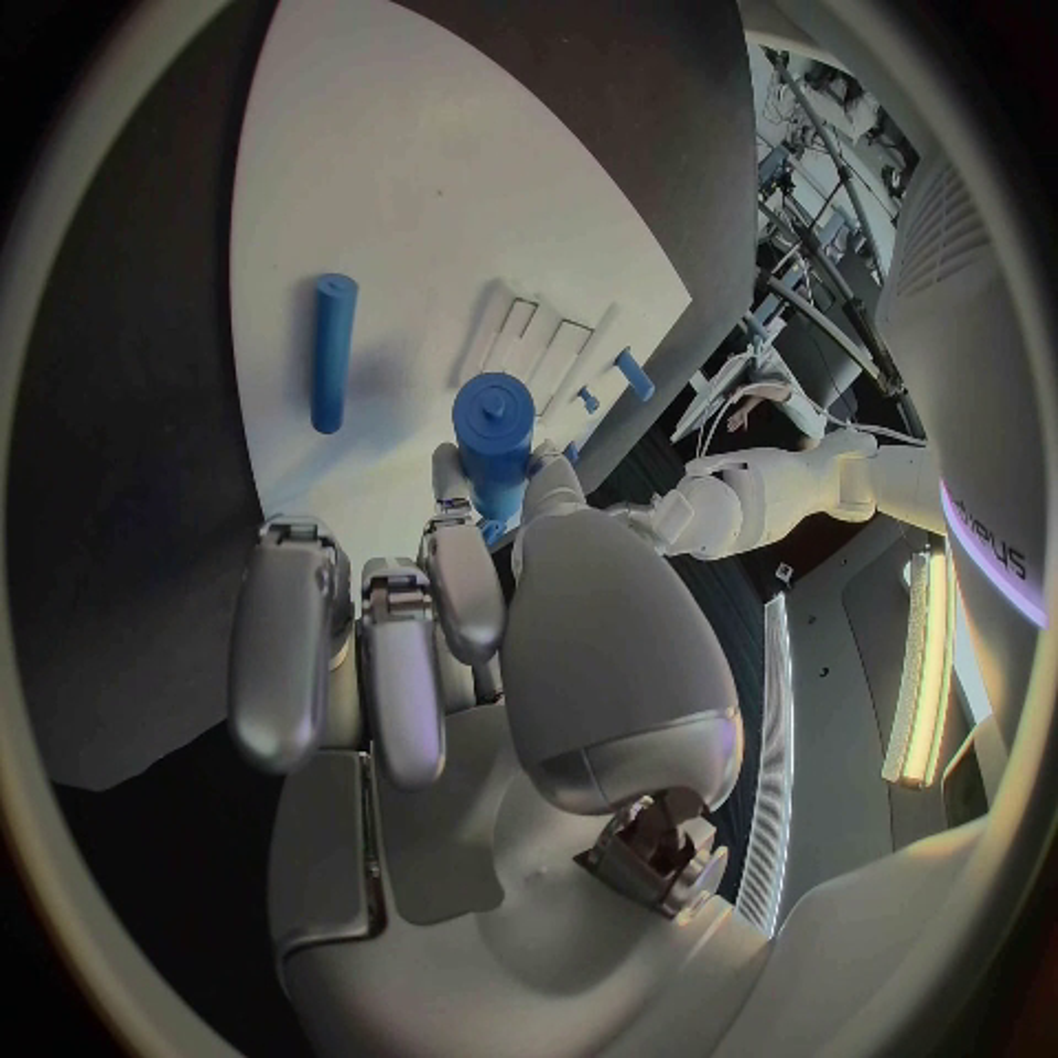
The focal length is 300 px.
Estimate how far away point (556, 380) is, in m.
0.19
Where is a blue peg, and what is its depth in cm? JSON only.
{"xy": [331, 355], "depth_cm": 8.4}
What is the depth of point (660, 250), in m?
0.17
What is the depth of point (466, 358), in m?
0.15
